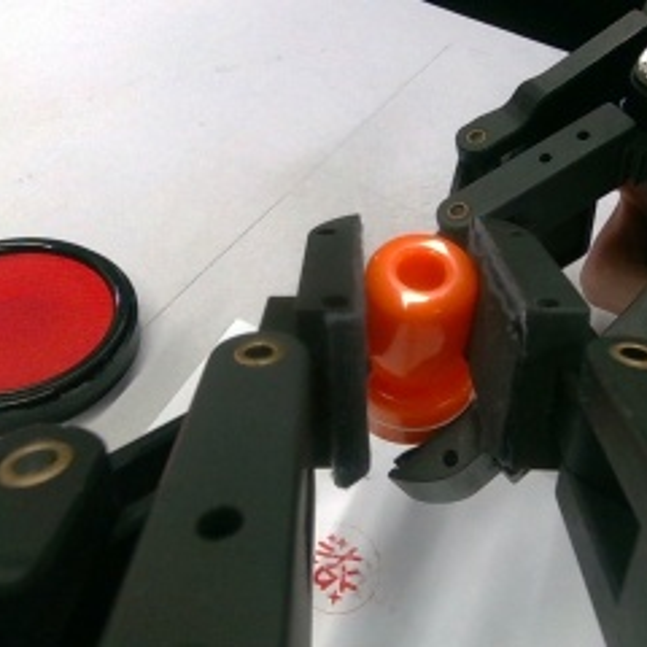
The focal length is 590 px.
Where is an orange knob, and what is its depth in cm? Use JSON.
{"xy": [419, 268], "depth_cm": 9.9}
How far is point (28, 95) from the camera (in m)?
0.27
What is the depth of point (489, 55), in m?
0.39
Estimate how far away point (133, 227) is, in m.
0.22
